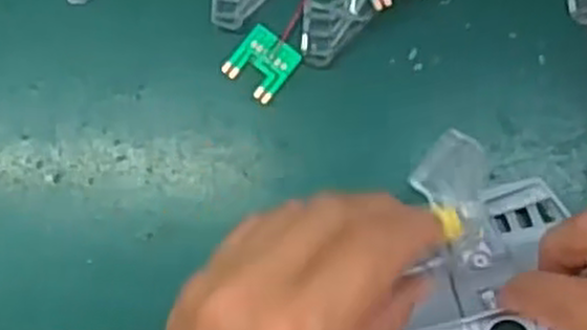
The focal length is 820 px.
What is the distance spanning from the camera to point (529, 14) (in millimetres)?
344

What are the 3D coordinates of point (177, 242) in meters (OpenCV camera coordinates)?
(-0.048, 0.032, 0.341)

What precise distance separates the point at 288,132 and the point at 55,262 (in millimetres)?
112

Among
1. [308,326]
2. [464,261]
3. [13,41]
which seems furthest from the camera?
[13,41]

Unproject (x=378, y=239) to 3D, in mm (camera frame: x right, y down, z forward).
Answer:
(26, 23, 254)

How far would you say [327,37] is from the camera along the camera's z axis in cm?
34.3

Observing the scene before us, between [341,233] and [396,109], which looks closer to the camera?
[341,233]

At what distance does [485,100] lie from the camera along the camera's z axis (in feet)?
1.119

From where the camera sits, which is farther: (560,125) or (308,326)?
(560,125)

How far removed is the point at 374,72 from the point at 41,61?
145 millimetres

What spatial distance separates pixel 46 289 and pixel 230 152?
0.096 meters

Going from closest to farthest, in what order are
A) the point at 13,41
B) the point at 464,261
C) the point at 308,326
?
the point at 308,326 < the point at 464,261 < the point at 13,41

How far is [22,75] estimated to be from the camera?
35.7 cm

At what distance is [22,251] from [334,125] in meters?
0.142

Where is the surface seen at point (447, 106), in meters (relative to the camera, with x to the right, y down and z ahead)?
(0.062, -0.024, 0.343)

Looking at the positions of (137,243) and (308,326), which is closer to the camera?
(308,326)

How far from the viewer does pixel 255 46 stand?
1.141 ft

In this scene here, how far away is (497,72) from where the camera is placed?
342mm

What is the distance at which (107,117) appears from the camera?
350 mm

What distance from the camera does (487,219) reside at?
324mm

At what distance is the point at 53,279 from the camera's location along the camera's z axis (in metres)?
0.338

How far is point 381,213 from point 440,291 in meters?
0.073
